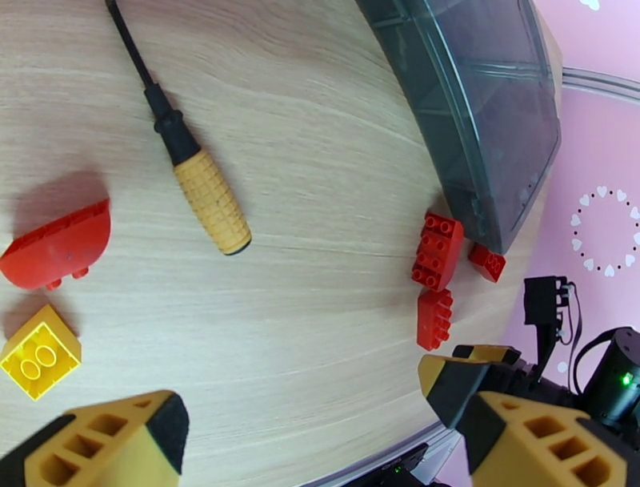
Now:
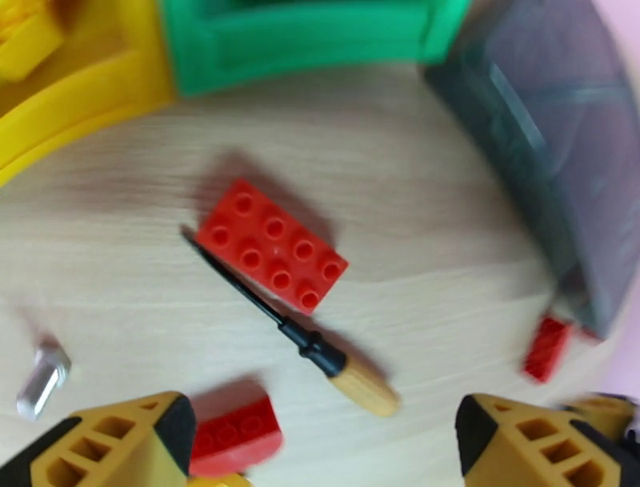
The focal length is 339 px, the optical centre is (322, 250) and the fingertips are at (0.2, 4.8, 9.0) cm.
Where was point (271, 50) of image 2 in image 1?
out of view
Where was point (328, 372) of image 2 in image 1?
[175, 158]
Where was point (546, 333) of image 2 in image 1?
[433, 231]
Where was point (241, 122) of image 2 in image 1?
out of view
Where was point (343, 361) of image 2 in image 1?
[196, 150]
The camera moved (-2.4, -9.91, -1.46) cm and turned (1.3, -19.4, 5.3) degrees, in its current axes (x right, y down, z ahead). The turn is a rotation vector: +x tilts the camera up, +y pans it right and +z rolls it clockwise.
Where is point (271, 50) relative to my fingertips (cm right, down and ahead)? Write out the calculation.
Same point in image 1: out of view, so can't triangulate
Depth by eye ≈ 10.2 cm
Right of the camera ≈ -1.8 cm
Down from the camera ≈ -7.0 cm
From the fingertips = (right, down, depth) - fingertips = (-1.8, -7.0, 10.2) - (0.2, 4.8, 9.0) = (-2.0, -11.8, 1.2) cm
If I closed now, would that point be between the fingertips? no
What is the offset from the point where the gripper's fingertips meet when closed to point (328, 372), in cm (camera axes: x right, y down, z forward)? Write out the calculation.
Same point in image 1: (175, 158)
Lens distortion: small
With the camera's turn undone = (175, 158) rotated by (-1.3, 19.4, -5.3) degrees = (292, 181)
Disparity in y = 181 - 372 = -191 px
Pixels from centre = 181 - 250 = -69 px
Depth = (focal length × move down - pixels from centre × move ahead) / disparity = (339 × (-9.91) - (-69) × (-1.46)) / (-191) = (-3359.49 - 100.74) / (-191) = -3460.23 / (-191) = 18.1 cm
Right of the camera ≈ 0.3 cm
Down from the camera ≈ 6.9 cm
From the fingertips = (right, down, depth) - fingertips = (0.3, 6.9, 18.1) - (0.2, 4.8, 9.0) = (0.1, 2.1, 9.1) cm
If I closed now, would that point be between the fingertips? no
